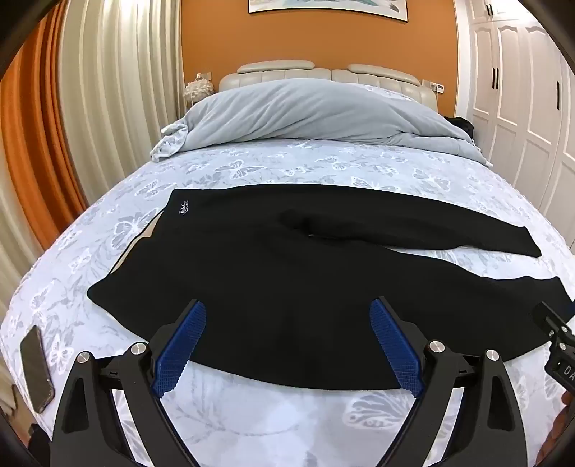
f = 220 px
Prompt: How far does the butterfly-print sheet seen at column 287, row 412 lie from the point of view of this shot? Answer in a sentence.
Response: Seen from the camera, the butterfly-print sheet seen at column 287, row 412 lies at a depth of 152 millimetres.

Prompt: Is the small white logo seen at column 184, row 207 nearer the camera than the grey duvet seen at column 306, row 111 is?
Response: Yes

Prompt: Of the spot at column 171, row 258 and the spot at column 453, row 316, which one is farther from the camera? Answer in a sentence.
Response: Measured from the camera, the farther of the spot at column 453, row 316 and the spot at column 171, row 258 is the spot at column 171, row 258.

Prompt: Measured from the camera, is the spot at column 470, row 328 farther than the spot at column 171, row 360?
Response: Yes

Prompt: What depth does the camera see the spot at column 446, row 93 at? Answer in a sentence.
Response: The spot at column 446, row 93 is at a depth of 1402 millimetres.

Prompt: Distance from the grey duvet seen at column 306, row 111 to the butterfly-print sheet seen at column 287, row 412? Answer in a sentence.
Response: The Euclidean distance from the butterfly-print sheet seen at column 287, row 412 to the grey duvet seen at column 306, row 111 measures 891 millimetres.

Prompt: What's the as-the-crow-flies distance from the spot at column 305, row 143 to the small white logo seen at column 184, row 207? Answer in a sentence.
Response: Measured in 3D, the distance from the spot at column 305, row 143 to the small white logo seen at column 184, row 207 is 580 millimetres.

